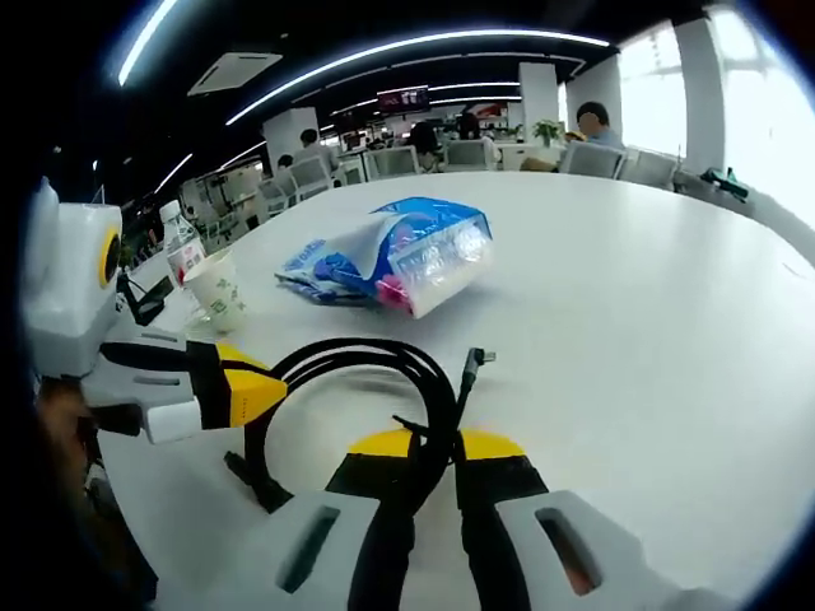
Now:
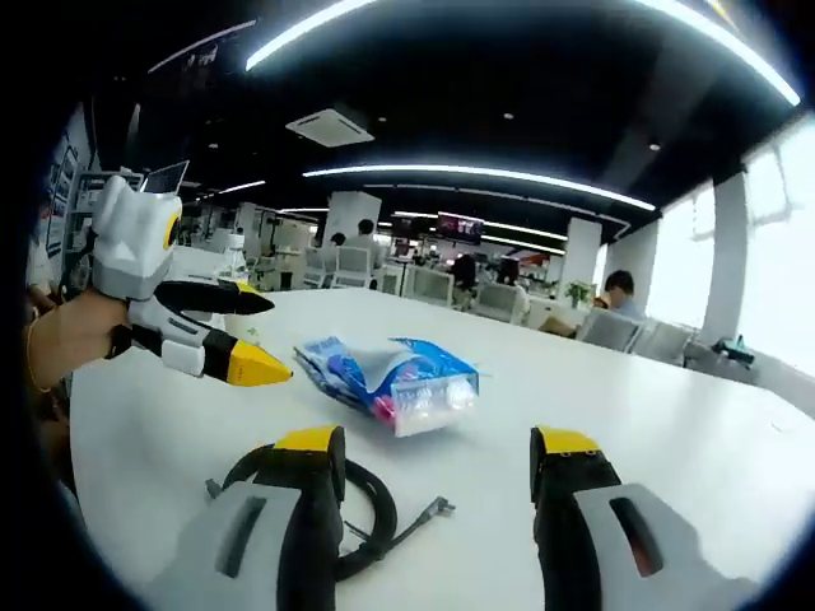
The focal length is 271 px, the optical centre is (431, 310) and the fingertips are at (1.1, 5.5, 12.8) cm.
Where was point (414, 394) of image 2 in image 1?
[418, 259]
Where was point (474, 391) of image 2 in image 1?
[486, 236]
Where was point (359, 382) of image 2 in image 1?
[352, 274]
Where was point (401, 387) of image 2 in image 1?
[401, 256]
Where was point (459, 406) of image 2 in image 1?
[474, 258]
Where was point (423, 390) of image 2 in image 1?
[428, 250]
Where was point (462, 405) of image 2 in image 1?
[478, 256]
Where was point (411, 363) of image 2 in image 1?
[402, 224]
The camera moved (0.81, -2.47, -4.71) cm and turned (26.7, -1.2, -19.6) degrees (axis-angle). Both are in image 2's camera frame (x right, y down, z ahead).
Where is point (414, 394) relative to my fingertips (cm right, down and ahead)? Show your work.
In image 1: (418, 259)
Lens distortion: small
With the camera's turn undone = (418, 259) rotated by (-26.7, 1.2, 19.6) degrees = (420, 385)
Parallax in y = 385 - 394 = -9 px, too small to triangulate
Depth by eye ≈ 23.6 cm
Right of the camera ≈ -1.6 cm
Down from the camera ≈ 7.7 cm
Offset = (right, down, depth) - fingertips = (-1.6, 7.7, 23.6) - (1.1, 5.5, 12.8) = (-2.7, 2.2, 10.8) cm
Between the fingers? no
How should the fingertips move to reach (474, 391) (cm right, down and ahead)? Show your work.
In image 1: (486, 236)
Lens distortion: too large to triangulate
Depth by eye ≈ 27.3 cm
Right of the camera ≈ 4.5 cm
Down from the camera ≈ 8.6 cm
Offset = (right, down, depth) - fingertips = (4.5, 8.6, 27.3) - (1.1, 5.5, 12.8) = (3.4, 3.1, 14.5) cm
Between the fingers? no
